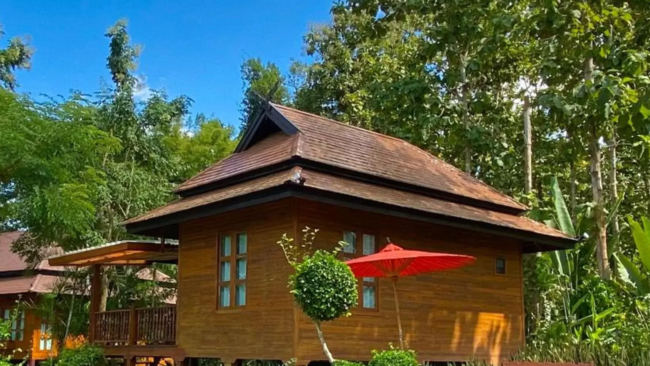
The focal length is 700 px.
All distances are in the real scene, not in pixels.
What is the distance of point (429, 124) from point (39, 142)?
10.6 m

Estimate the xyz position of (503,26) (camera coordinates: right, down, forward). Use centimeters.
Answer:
(348, -305, 1444)

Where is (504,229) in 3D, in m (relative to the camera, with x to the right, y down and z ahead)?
(3.72, 0.99, 14.92)

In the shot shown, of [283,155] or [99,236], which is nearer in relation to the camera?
[283,155]

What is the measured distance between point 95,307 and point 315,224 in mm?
7213

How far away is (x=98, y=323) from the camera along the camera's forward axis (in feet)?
53.7

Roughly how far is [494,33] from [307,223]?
5730 millimetres

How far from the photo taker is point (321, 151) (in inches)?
540

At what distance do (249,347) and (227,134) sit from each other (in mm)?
19438

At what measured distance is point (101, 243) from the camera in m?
23.2

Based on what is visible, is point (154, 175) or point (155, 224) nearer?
point (155, 224)

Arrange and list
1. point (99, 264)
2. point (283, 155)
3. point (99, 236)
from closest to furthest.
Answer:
point (283, 155) → point (99, 264) → point (99, 236)

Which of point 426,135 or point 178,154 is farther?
point 178,154

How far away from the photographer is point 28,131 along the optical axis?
44.2ft

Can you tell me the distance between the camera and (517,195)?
2359 cm

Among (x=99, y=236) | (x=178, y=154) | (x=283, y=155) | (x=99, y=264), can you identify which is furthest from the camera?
(x=178, y=154)

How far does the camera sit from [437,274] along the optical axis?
48.3ft

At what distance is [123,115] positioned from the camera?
24439 millimetres

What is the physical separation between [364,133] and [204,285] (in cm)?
560

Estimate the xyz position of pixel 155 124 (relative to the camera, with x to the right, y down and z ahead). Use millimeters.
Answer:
(-6162, -2117, 25040)

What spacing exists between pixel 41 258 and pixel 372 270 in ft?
52.6

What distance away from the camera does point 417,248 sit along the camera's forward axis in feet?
47.3

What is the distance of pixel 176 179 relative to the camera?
1068 inches
